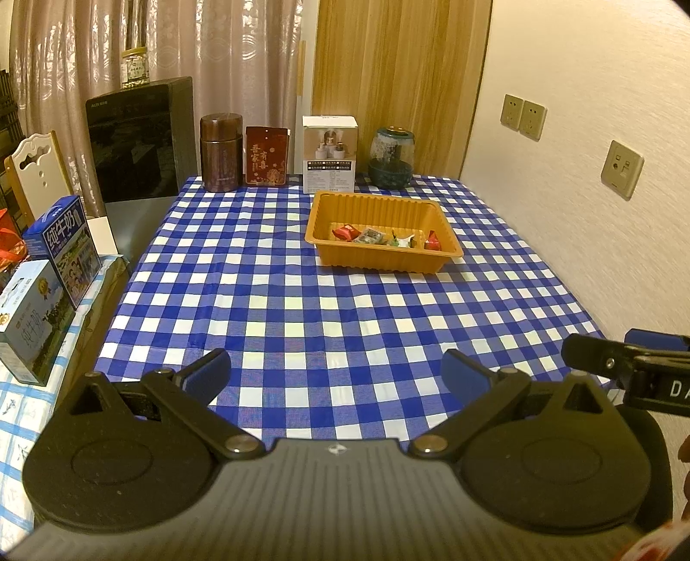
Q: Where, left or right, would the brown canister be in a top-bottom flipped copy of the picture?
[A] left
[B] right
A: [A]
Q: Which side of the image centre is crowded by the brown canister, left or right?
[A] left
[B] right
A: [A]
